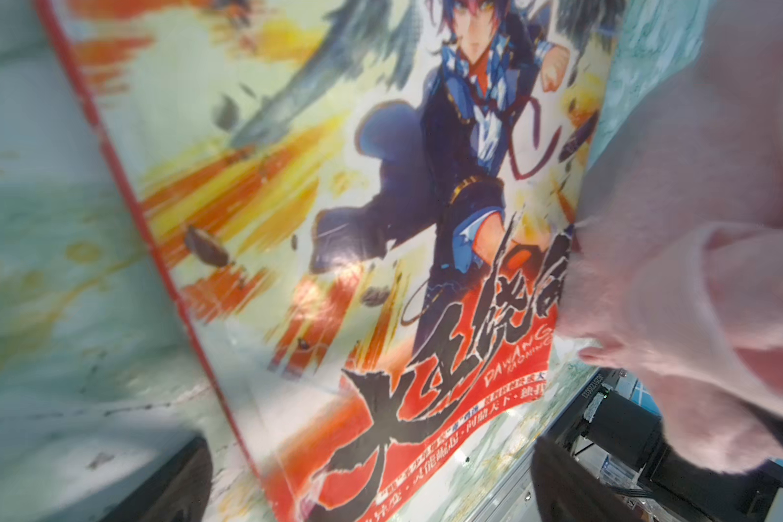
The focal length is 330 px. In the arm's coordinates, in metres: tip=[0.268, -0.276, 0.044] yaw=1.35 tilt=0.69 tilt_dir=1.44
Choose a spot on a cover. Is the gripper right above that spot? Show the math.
Cover: at (337, 249)
Where the gripper would land: (337, 424)
Gap right in the image ~ 0.003 m
Gap up in the image ~ 0.055 m
Image right, in the arm's axes = (cos(yaw), sin(yaw)) = (cos(1.35), sin(1.35)) = (0.219, 0.976)
Image up, in the arm's axes = (-sin(yaw), cos(yaw)) = (-0.976, 0.219)
Move = gap right * image right + gap up * image up = 0.003 * (0.219, 0.976) + 0.055 * (-0.976, 0.219) = (-0.053, 0.015) m
New position = tip + move = (0.268, -0.276) + (-0.053, 0.015) = (0.215, -0.261) m
Length of the move = sqrt((-0.053)**2 + 0.015**2) = 0.055 m
Lined up (within 0.02 m)? 0.055 >= 0.02, so no
